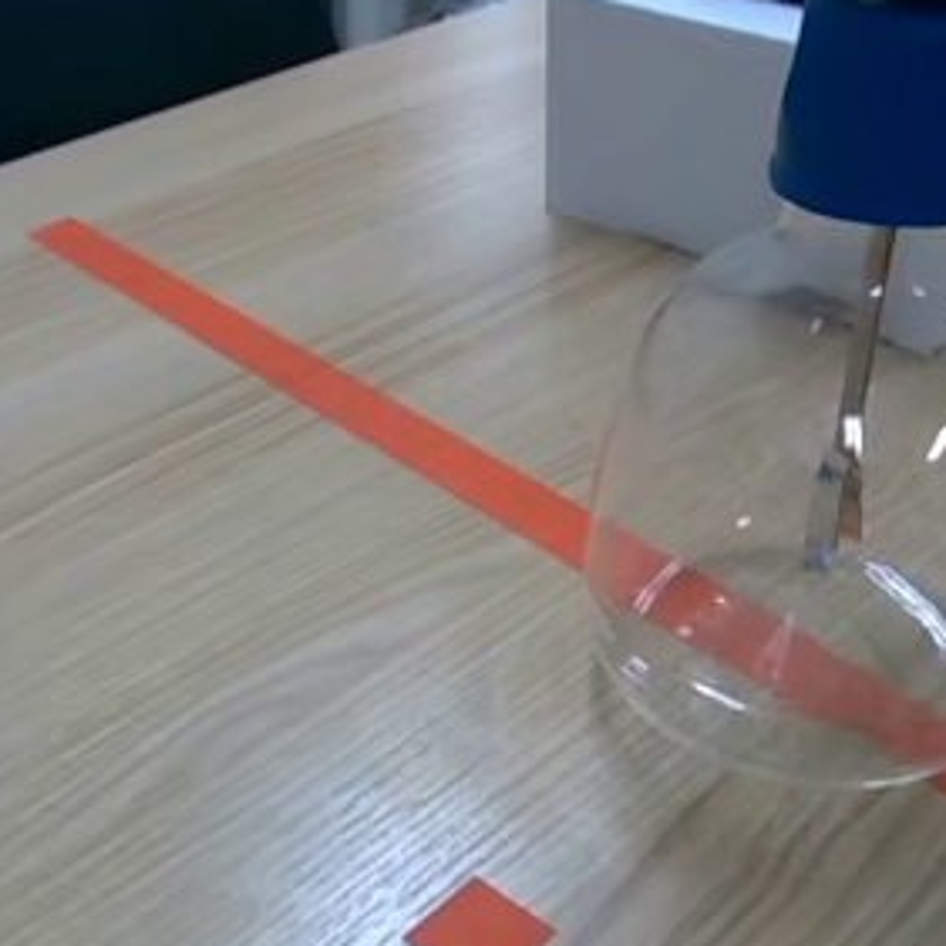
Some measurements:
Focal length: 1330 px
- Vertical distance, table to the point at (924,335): 0.091 metres
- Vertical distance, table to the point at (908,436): 0.079 metres
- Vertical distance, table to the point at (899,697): 0.032 metres
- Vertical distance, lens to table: 0.199 metres
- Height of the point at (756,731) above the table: 0.020 metres
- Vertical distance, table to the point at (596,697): 0.000 metres
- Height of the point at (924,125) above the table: 0.123 metres
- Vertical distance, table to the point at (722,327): 0.086 metres
